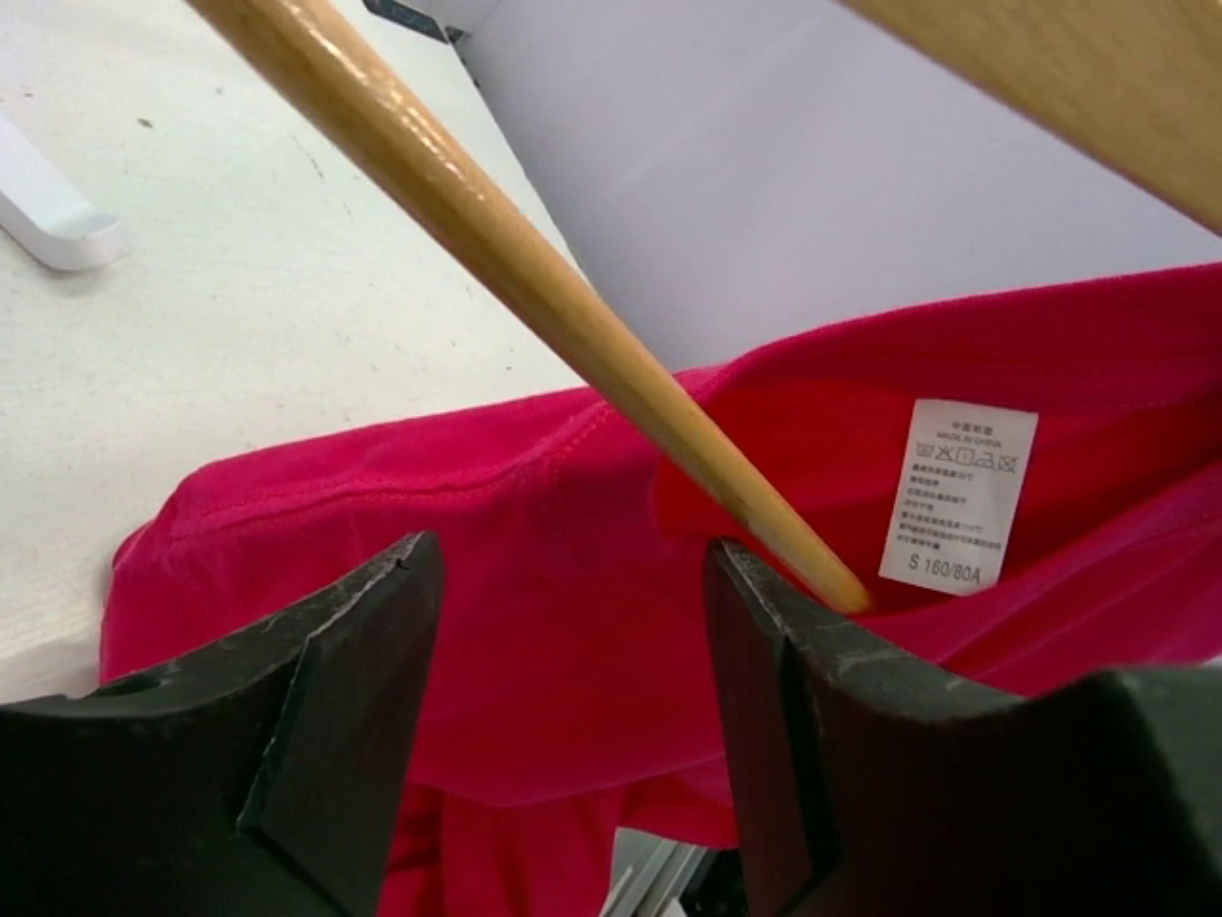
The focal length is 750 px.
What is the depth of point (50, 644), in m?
0.270
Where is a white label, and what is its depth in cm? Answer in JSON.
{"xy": [957, 493], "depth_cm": 15.6}
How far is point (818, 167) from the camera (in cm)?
68.2
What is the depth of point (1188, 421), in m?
0.149
